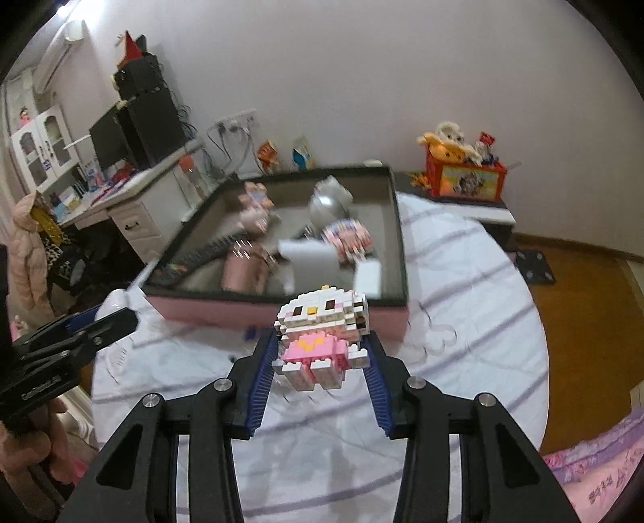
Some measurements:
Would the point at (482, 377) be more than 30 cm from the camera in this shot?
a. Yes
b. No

b.

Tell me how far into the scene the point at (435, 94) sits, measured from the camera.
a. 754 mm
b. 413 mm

a.

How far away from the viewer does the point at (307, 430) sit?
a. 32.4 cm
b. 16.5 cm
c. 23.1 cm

b.

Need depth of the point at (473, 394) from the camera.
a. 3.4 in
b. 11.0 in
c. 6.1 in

c.

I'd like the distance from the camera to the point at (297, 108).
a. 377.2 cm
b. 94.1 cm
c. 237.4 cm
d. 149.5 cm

b.

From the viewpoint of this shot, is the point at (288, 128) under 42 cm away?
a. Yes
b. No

b.

